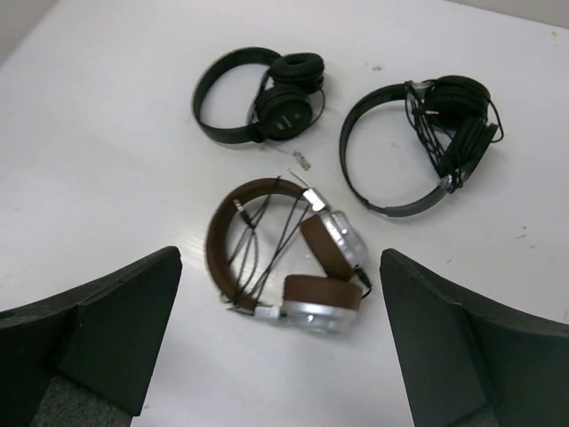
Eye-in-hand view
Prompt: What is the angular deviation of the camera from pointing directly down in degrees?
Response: approximately 21°

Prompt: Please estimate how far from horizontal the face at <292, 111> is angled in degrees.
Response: approximately 78°

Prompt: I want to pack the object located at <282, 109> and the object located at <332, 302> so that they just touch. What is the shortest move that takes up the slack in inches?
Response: approximately 2.6 inches

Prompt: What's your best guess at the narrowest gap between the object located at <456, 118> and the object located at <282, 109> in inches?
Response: approximately 1.2 inches

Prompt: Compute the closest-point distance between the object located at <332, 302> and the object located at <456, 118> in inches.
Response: approximately 1.3 inches

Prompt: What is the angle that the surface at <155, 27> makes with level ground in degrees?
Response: approximately 0°

